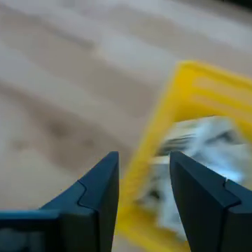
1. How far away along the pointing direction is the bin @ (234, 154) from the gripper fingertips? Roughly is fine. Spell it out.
eight centimetres
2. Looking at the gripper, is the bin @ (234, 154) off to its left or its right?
right
